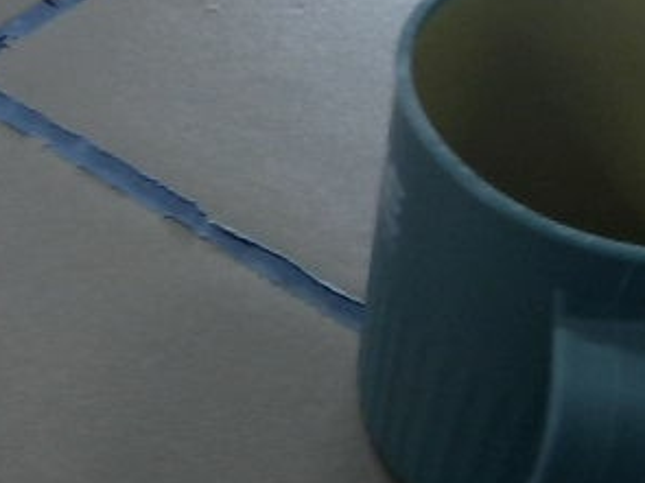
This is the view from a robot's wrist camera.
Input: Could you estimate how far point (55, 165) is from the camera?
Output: About 28.7 centimetres.
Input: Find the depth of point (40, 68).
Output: Depth: 31.4 centimetres.
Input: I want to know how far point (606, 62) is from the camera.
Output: It's about 21.6 centimetres away.
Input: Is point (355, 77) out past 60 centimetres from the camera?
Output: No.
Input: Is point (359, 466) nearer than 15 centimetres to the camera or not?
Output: No.
